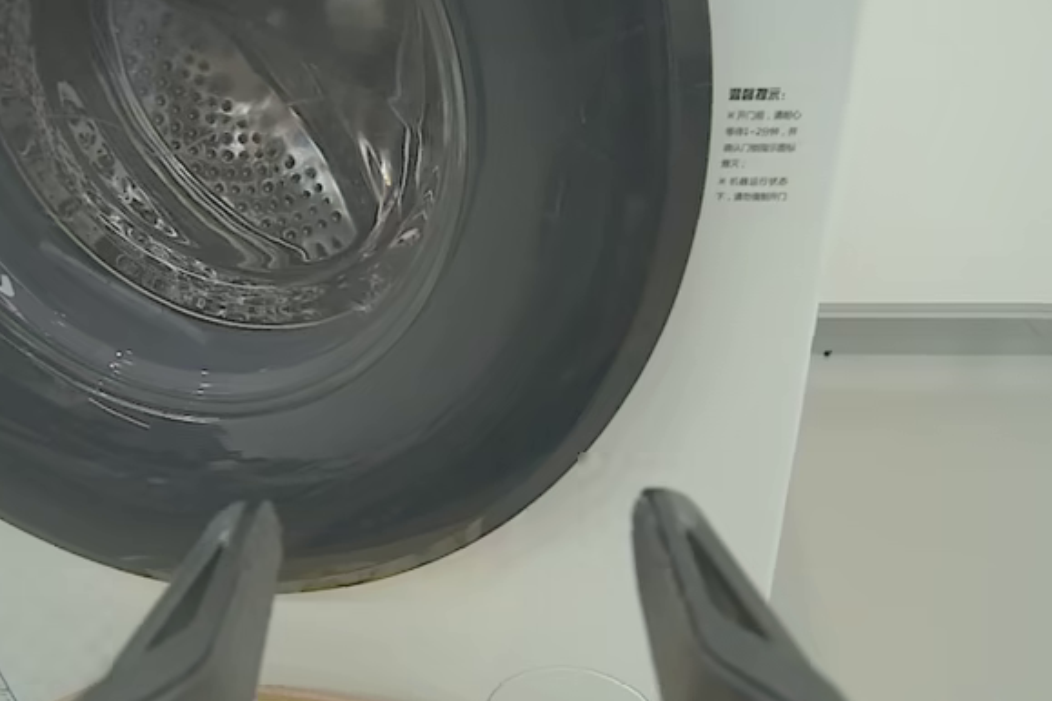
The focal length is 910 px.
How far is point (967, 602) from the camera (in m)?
0.76
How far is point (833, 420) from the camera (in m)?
1.01
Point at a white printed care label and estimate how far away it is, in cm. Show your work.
Position in the image: (756, 151)
Opposite edges: (751, 203), (762, 87)
Size in the image = √((762 - 751)² + (203 - 87)²) = 117 px
Actual size ≈ 4.6 cm
Distance = focal length · actual size / size in the image = 910 · 4.6 / 117 = 35.8 cm
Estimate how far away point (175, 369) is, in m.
0.51
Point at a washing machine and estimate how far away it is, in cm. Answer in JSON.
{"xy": [231, 97], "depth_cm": 43.7}
